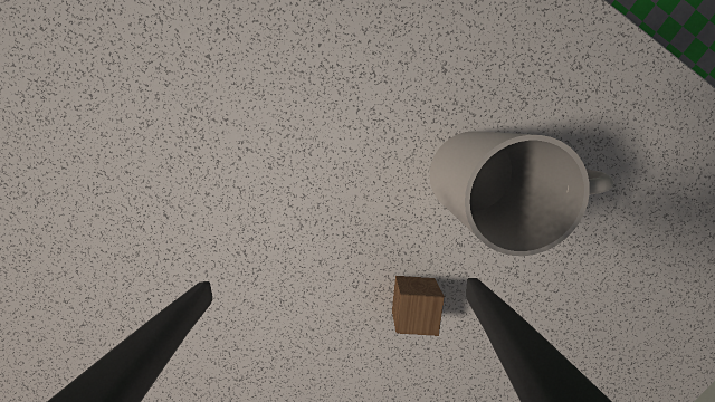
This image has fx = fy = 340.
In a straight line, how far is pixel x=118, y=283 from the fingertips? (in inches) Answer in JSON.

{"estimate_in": 11.1}

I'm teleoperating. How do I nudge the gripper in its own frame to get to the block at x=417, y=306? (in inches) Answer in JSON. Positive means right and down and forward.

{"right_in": 2.2, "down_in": 3.8, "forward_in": 4.8}

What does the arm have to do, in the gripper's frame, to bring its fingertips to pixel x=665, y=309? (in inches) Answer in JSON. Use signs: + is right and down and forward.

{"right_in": 11.7, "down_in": 4.9, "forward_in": 6.3}

